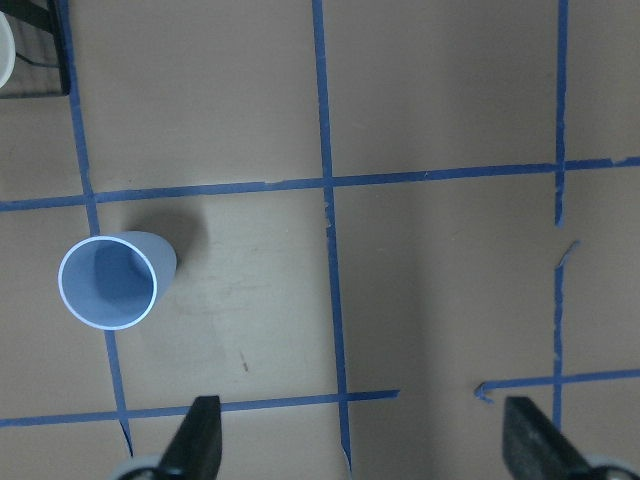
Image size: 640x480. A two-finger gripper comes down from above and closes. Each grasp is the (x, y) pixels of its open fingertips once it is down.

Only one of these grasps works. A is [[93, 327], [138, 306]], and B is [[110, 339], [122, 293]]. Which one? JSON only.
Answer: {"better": "B", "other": "finger_hits_object"}

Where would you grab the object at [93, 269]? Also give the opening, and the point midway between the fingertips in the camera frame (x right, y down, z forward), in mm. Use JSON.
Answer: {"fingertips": [[88, 233], [149, 318]], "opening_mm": 90, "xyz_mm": [-178, 31, 406]}

